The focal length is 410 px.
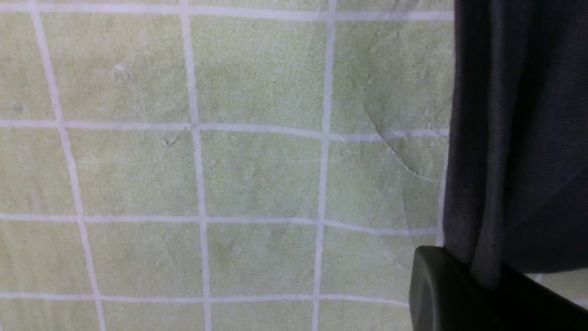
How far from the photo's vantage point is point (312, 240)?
0.575 ft

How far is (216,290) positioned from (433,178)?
4.16 inches

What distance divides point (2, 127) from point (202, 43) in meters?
0.08

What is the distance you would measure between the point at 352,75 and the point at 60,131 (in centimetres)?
11.0

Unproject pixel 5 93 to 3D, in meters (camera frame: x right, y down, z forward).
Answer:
(-0.105, -0.028, 0.150)

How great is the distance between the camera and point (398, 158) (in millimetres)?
159

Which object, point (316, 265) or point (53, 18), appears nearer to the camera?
point (53, 18)

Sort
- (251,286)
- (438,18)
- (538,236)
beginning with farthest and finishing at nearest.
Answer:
(251,286) > (538,236) > (438,18)

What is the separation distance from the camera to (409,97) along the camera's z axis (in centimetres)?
14.9

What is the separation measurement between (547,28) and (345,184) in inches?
3.37

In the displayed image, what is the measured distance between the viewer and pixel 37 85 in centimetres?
14.9

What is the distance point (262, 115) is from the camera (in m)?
0.15

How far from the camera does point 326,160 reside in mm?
159

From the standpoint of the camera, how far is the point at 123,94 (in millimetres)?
150

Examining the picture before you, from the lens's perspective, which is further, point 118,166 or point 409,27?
point 118,166

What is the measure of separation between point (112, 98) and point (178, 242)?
0.211 ft

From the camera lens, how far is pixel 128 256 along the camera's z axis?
0.588ft

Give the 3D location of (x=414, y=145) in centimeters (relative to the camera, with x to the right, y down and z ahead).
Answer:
(4.5, -1.0, 15.6)

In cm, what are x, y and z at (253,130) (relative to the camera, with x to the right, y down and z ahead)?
(-1.6, -1.5, 15.5)

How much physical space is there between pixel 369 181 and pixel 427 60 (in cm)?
4.9

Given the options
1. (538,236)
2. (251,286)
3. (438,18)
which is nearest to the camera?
(438,18)

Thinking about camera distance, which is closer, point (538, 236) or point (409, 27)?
point (409, 27)

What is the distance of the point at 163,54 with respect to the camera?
0.471 ft
